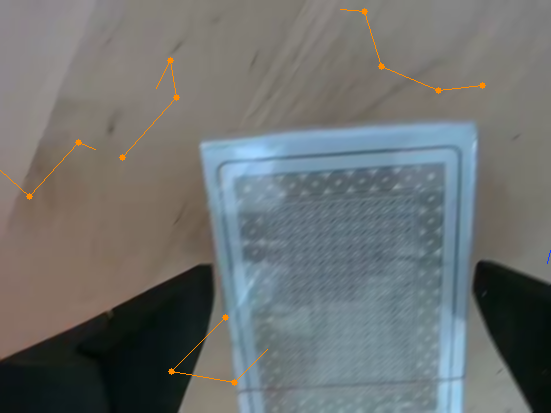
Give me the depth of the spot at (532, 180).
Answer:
The camera depth at the spot at (532, 180) is 100 millimeters.
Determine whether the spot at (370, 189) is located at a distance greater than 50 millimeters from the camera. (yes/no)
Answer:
Yes.
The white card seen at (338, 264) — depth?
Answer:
The distance from the camera to the white card seen at (338, 264) is 93 millimeters.
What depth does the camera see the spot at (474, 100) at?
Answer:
The depth of the spot at (474, 100) is 96 millimeters.
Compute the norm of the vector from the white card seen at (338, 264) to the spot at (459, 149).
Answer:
The estimated distance from the spot at (459, 149) to the white card seen at (338, 264) is 40 millimeters.
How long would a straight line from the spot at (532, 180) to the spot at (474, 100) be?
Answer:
The distance separating the spot at (532, 180) and the spot at (474, 100) is roughly 29 millimeters.
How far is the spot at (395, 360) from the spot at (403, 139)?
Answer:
The distance separating the spot at (395, 360) and the spot at (403, 139) is roughly 61 millimeters.
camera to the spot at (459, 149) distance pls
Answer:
From the viewpoint of this photo, the spot at (459, 149) is 83 millimeters away.
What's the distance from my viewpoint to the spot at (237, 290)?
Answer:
The spot at (237, 290) lies at roughly 98 millimeters from the camera.
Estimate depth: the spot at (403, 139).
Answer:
The camera sees the spot at (403, 139) at a depth of 83 millimeters.
